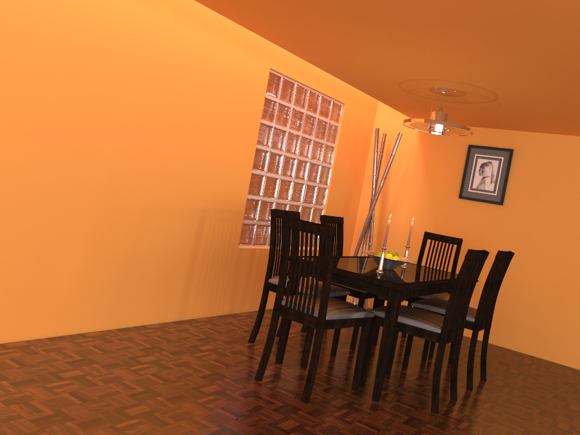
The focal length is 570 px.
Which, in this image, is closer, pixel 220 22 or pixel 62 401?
pixel 62 401

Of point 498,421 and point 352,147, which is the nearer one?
point 498,421

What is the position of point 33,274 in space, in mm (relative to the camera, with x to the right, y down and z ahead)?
(-1206, 269, 2677)

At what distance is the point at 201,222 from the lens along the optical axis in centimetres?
357

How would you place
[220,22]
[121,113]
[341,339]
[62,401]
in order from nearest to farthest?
[62,401] < [121,113] < [220,22] < [341,339]

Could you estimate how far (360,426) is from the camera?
7.87 feet

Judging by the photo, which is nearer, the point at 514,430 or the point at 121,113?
the point at 514,430

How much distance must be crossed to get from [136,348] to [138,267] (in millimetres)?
497

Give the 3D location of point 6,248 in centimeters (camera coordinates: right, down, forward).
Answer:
(-127, 14, 255)

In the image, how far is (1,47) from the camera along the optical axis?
7.77 feet

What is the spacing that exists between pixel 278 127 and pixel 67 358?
2.18 m

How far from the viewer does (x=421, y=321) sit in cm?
279

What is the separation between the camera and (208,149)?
3.50 m

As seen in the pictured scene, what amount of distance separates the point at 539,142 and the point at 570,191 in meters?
0.45

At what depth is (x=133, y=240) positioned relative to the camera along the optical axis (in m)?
3.14

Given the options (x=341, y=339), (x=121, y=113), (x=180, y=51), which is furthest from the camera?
(x=341, y=339)

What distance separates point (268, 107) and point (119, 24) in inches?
52.9

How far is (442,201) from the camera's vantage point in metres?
4.85

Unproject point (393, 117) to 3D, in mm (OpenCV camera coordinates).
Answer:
(939, -905, 5146)

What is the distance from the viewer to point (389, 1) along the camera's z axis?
220 centimetres

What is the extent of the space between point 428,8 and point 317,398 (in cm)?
176

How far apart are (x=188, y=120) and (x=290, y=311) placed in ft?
4.37

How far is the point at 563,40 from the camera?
228 cm
